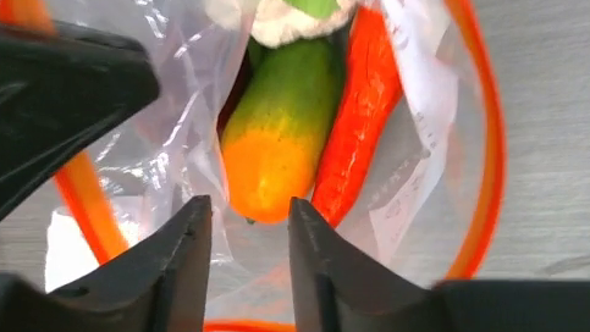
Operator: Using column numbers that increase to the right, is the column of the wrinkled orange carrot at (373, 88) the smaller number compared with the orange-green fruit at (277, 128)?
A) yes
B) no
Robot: B
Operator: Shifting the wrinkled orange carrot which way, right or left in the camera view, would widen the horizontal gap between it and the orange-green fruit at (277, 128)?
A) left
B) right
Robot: B
